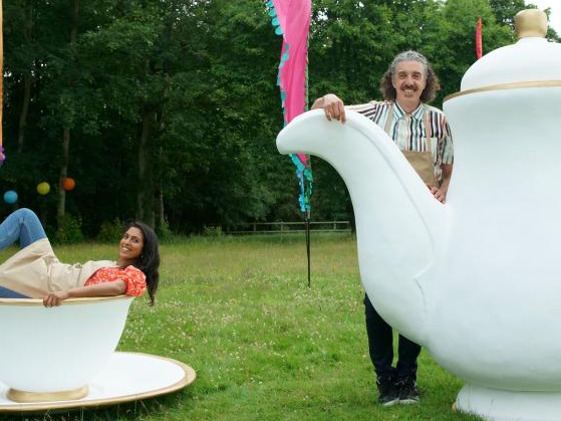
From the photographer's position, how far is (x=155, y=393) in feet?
13.8

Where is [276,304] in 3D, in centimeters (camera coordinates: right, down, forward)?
(-4, 98, 811)

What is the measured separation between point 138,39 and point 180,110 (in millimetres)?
3695

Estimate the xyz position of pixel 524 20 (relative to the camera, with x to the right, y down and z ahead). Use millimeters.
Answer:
(1205, -937, 3729)

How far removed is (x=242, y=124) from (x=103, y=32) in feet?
19.3

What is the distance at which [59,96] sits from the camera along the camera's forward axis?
19.9m

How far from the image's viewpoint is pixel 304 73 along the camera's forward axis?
6.48 metres

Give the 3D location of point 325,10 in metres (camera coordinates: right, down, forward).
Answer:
(1.12, -4.98, 19.06)

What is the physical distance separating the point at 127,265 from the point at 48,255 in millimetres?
463

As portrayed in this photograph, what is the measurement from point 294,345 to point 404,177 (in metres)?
2.69

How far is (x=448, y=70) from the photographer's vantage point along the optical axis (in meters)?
20.2

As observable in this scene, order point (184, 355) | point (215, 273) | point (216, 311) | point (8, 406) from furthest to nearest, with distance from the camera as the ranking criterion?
point (215, 273)
point (216, 311)
point (184, 355)
point (8, 406)

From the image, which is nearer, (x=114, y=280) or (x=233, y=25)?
(x=114, y=280)

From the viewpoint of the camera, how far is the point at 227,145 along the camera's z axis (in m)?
24.8

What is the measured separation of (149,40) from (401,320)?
1755 centimetres

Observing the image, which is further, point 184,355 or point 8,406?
point 184,355

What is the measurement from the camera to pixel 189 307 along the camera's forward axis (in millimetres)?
8027

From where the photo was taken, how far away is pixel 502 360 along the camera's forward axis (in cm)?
339

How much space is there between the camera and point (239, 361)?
5530 mm

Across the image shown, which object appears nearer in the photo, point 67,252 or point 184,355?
point 184,355

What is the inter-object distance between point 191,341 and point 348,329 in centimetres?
134

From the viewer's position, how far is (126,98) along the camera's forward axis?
69.5 ft

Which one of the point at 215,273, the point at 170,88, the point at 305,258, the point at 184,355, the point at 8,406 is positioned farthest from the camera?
the point at 170,88
